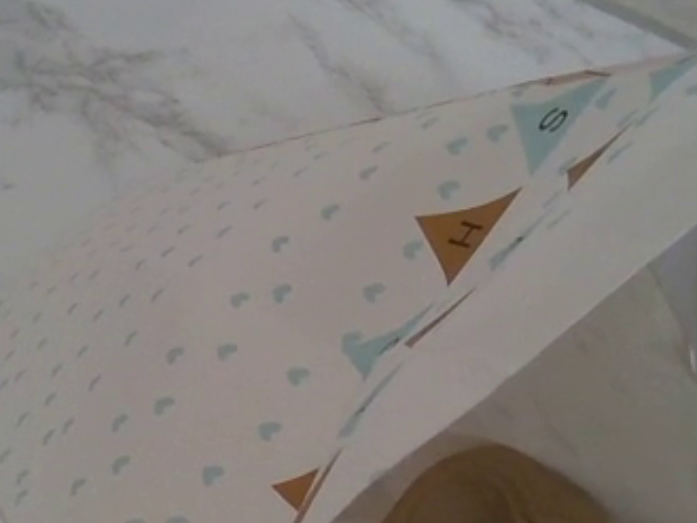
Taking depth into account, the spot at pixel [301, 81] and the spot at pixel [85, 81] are 5 in apart.
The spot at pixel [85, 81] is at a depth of 17 in.
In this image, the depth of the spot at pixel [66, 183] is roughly 16 in.
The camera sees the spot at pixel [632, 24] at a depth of 25 in.
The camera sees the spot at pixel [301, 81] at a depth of 20 in.
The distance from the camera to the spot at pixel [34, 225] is 16 in.
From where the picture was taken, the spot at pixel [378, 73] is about 20 in away.
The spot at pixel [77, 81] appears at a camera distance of 17 in.
